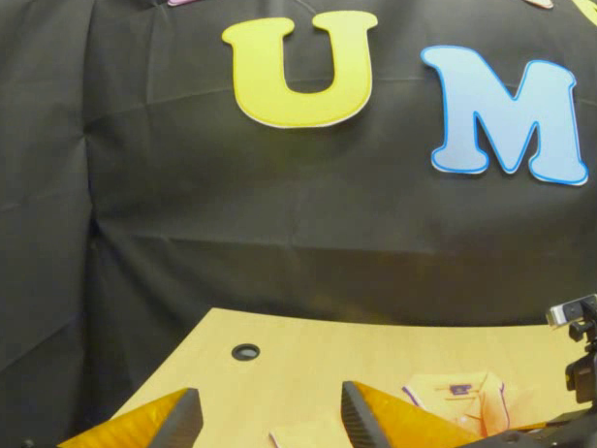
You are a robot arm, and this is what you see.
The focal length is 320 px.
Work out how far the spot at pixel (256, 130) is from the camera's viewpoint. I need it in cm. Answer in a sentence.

The spot at pixel (256, 130) is at a depth of 68.1cm.

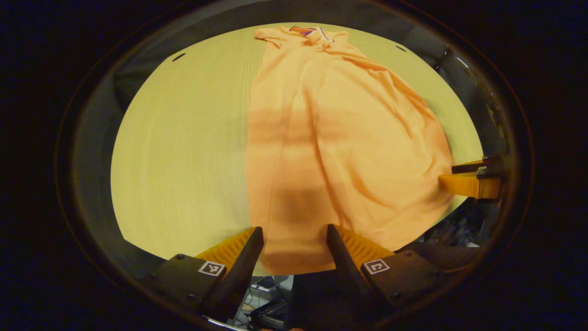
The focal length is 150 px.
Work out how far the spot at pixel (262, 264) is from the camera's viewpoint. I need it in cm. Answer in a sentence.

The spot at pixel (262, 264) is at a depth of 12.5cm.

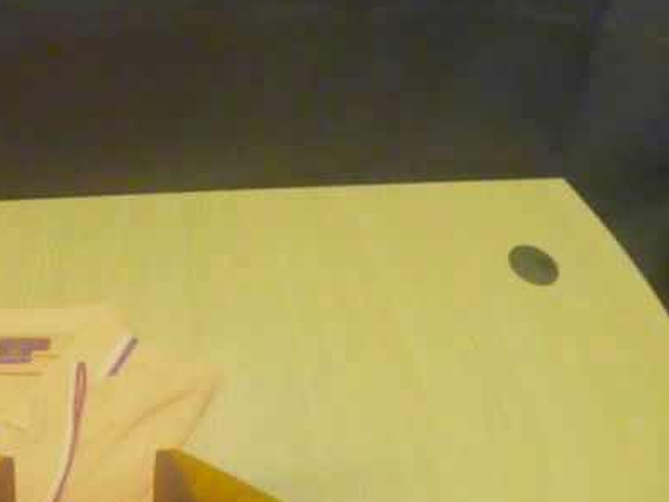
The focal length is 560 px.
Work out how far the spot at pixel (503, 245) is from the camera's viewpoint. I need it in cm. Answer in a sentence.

The spot at pixel (503, 245) is at a depth of 54.1cm.

